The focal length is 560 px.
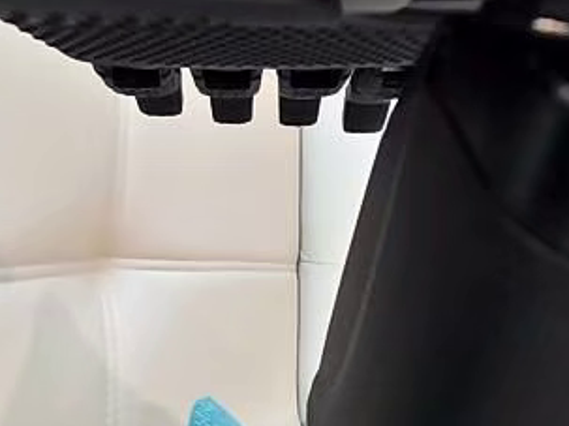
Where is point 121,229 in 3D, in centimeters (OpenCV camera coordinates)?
(-10.8, 1.1, 36.9)

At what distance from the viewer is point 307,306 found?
1.795ft

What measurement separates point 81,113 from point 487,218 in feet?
1.094

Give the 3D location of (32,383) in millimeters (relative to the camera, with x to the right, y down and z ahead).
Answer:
(-143, 97, 323)

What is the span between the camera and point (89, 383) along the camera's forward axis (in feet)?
1.149

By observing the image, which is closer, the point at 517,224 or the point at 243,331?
the point at 517,224

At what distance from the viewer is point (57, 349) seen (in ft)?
1.096

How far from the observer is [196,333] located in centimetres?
42.4

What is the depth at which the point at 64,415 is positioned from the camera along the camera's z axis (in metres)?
0.338

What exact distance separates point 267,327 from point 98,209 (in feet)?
0.674

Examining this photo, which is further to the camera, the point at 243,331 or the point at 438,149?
the point at 243,331

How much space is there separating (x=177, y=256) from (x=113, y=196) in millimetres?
70

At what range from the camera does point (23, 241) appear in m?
0.317

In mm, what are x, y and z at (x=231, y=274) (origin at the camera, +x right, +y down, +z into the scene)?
(-43, 50, 459)

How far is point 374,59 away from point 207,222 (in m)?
0.372

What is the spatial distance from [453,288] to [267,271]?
45.1 centimetres

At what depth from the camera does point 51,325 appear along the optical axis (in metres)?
0.332

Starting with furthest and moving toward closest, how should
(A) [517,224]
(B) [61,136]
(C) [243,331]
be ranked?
(C) [243,331], (B) [61,136], (A) [517,224]

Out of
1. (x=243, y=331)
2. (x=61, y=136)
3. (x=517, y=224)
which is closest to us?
(x=517, y=224)

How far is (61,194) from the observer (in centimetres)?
33.5

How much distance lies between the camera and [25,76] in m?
0.315

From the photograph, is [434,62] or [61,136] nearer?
[434,62]

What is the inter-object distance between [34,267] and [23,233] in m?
0.021
